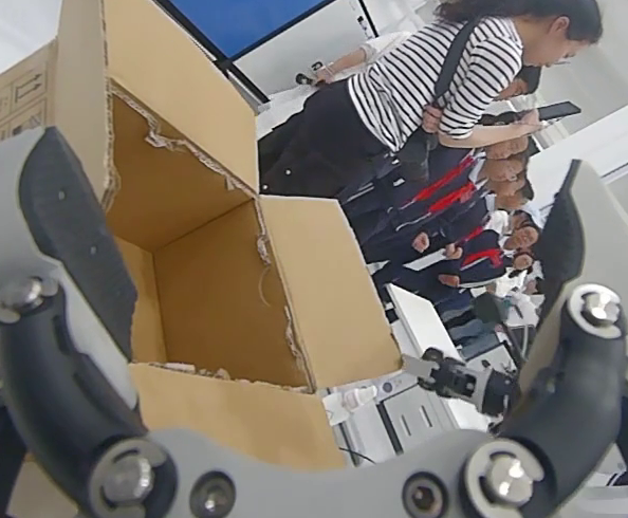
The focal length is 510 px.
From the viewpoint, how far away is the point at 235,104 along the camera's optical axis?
59.8 cm

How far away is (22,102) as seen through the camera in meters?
0.33

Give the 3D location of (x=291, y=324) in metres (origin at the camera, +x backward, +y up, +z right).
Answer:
(-0.537, -0.064, -0.022)

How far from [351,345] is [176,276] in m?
0.22

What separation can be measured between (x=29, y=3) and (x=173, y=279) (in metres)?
1.74

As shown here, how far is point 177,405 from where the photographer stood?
0.31m

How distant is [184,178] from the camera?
524mm

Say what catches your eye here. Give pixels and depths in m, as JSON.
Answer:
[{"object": "box", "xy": [183, 219], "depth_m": 0.595}]

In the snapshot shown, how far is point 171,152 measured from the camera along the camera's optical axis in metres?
0.48

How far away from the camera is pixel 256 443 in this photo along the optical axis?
363mm

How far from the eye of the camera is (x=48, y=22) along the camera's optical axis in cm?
181.6

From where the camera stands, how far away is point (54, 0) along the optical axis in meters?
1.91

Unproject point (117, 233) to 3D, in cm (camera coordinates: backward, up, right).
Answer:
(-58.5, 2.9, -22.5)
